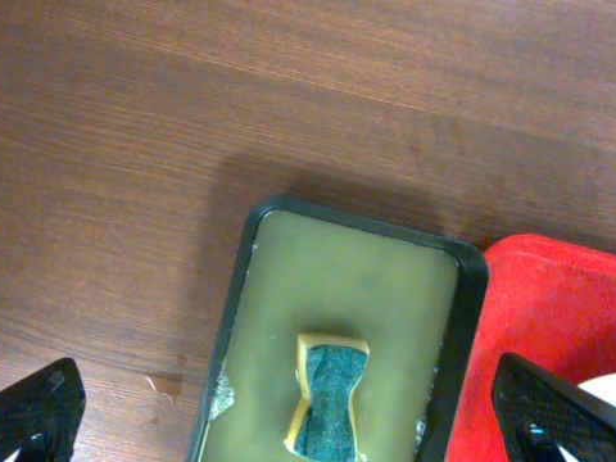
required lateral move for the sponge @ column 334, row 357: Right
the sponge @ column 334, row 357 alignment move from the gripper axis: 3.3 centimeters to the right, 15.4 centimeters down
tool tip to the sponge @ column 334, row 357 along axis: 17.3 centimeters
